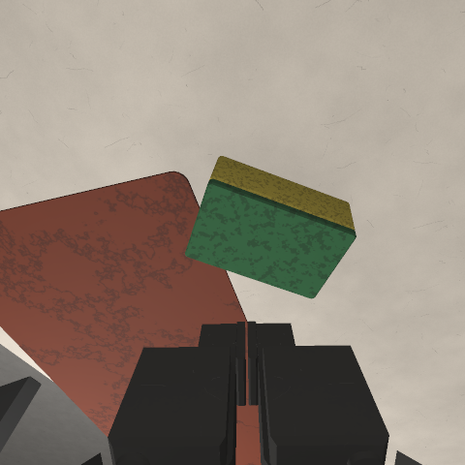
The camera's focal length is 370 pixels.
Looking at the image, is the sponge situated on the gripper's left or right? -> right
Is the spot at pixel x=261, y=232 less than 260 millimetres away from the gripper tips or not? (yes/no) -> yes
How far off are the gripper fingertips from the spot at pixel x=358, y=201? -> 178 millimetres
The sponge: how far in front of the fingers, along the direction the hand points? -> 126 millimetres
